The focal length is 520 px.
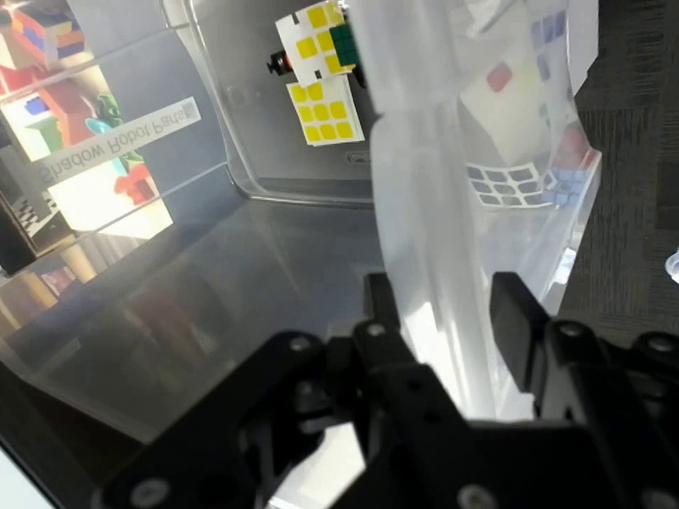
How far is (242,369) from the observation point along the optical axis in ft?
0.360

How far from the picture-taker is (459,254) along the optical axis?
145 millimetres

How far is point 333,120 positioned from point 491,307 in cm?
30.3

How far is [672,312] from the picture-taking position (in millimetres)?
1422

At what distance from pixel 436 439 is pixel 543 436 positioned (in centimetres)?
2.4

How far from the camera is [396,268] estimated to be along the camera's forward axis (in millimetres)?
153

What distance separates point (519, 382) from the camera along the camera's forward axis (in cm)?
14.5

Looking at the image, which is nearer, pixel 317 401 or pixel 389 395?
pixel 389 395

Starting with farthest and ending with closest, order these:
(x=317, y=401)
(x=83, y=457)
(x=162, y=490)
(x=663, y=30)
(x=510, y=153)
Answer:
(x=663, y=30), (x=510, y=153), (x=83, y=457), (x=317, y=401), (x=162, y=490)

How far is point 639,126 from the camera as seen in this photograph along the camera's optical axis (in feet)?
3.969

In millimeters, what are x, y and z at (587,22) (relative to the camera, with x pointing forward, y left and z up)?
(964, -464, 434)

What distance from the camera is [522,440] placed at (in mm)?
92

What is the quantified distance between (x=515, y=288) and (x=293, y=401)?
0.263 ft

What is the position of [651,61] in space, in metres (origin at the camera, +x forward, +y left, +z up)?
(1.127, -0.683, 0.423)

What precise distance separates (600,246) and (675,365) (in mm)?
1468

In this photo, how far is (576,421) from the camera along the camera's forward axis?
0.319ft

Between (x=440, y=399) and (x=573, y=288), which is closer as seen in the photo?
(x=440, y=399)

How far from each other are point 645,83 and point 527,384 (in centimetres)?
126.9

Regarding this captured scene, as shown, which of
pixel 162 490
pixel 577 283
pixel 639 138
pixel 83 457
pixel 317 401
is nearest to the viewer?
pixel 162 490

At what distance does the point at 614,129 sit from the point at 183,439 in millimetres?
1385

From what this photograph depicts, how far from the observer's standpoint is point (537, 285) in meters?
0.258

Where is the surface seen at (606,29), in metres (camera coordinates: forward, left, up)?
(1.138, -0.590, 0.499)

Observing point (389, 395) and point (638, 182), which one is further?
point (638, 182)
